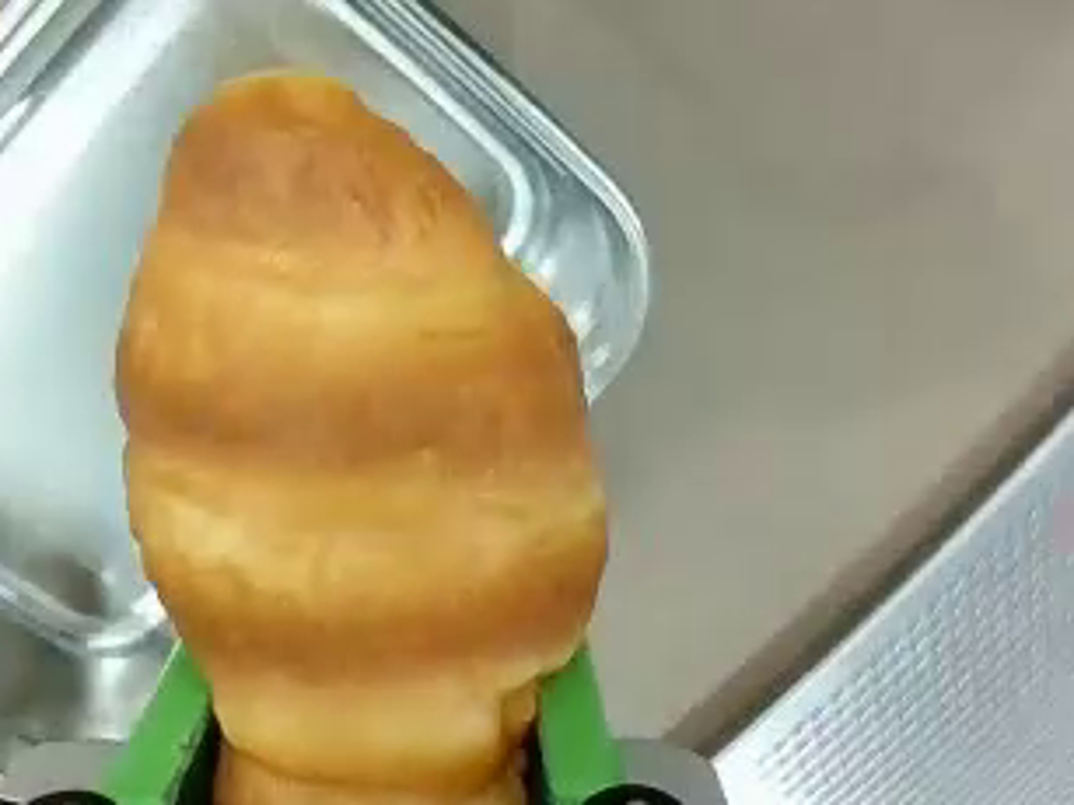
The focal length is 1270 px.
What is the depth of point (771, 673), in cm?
35.1
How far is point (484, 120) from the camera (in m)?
0.258
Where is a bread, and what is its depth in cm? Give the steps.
Pixel: (362, 481)
Edges: (166, 602), (604, 527)
Apparent span = √((604 − 166)² + (602 − 527)²) = 444 px
Real span ≈ 4.3 cm
Depth = focal length × real span ÷ apparent span = 1270 × 4.3 ÷ 444 = 12.3 cm
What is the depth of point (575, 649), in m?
0.125
